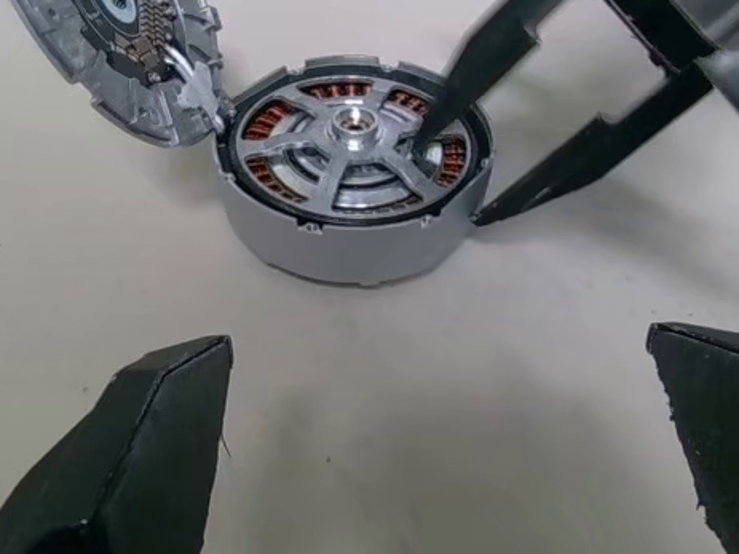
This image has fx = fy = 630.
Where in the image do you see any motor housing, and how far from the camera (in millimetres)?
(x=347, y=197), 189 mm
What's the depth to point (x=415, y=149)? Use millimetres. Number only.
200
